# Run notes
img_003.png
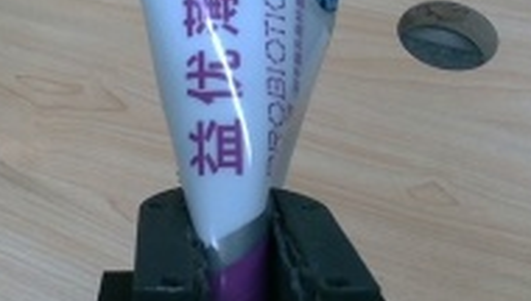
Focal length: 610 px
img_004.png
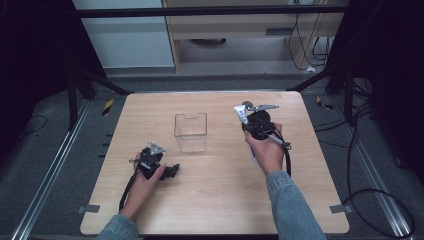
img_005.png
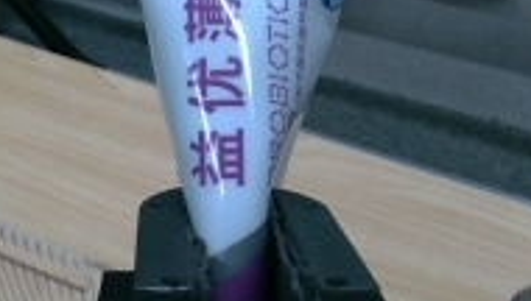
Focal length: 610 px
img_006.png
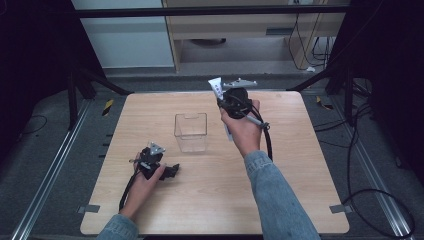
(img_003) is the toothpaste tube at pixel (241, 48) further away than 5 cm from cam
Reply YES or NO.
YES
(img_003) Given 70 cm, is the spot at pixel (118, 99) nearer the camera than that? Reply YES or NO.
YES
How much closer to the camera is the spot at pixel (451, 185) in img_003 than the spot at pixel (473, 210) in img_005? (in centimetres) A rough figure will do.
14 cm
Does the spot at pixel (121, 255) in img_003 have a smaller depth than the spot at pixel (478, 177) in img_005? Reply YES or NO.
YES
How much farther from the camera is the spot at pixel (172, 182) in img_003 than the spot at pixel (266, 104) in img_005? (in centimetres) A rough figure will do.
18 cm
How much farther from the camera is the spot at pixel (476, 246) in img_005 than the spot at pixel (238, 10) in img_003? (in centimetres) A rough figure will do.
31 cm
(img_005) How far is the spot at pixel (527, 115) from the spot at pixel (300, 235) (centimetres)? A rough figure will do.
Around 147 cm
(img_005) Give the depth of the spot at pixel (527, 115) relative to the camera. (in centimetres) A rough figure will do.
Around 144 cm
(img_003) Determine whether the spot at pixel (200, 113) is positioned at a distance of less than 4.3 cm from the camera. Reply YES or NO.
NO
